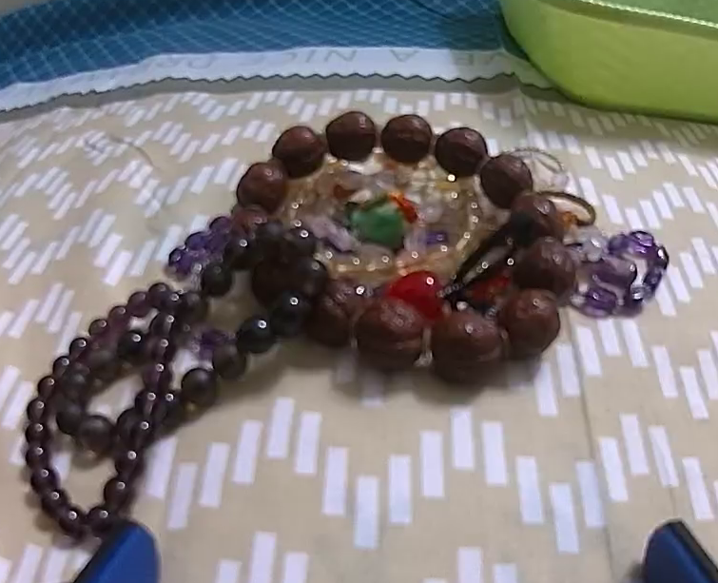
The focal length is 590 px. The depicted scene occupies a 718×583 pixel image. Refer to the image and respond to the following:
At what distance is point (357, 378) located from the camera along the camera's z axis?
0.446ft

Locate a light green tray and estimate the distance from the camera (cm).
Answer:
(666, 40), 20.4 cm

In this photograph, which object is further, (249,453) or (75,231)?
(75,231)

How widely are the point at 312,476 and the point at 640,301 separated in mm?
99

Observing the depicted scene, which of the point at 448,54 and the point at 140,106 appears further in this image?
the point at 448,54

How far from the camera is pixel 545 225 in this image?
147 mm

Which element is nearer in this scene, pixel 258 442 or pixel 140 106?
pixel 258 442

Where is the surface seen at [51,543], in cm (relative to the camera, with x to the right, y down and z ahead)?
(-6.8, 5.2, 10.7)

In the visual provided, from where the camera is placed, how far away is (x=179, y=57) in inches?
12.02

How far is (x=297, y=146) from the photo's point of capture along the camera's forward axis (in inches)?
6.62

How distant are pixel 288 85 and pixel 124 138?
7.8 centimetres

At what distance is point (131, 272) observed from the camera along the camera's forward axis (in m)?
0.169

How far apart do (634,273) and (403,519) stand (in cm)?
9.8

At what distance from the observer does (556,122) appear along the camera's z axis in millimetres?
227

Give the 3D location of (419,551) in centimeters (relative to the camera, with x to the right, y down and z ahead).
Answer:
(1.1, 4.9, 10.4)

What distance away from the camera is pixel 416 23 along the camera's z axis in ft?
1.097

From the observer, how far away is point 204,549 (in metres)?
0.106

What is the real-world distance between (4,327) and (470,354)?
0.135 meters
